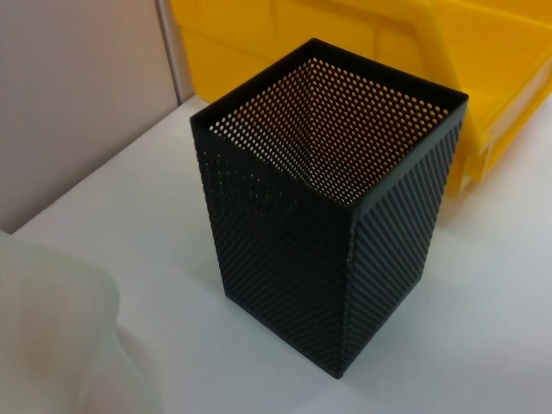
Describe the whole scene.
A black, square, open-topped container with perforated sides stands upright and looks empty. Behind it is a bright yellow plastic object, and a pale grey panel rises at the upper left. A blurry, pale, translucent shape fills the lower left corner.

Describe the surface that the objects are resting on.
They are resting on a smooth, plain white surface.

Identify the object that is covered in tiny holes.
A black mesh pen holder

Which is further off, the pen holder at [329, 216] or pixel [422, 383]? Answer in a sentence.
That would be pixel [422, 383].

